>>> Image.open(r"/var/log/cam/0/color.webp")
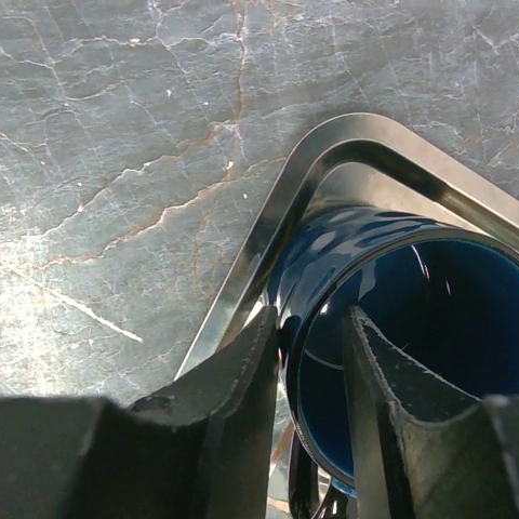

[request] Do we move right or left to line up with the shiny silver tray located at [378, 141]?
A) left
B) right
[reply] B)
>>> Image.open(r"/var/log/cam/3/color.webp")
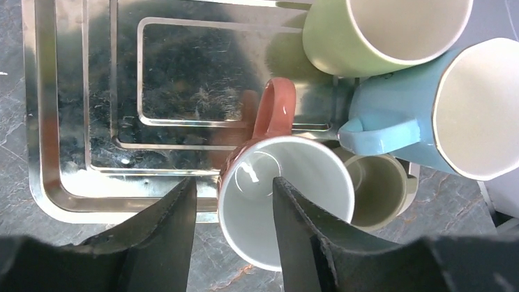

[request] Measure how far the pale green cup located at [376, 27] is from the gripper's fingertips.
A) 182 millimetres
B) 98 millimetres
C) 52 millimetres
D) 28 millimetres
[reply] A)
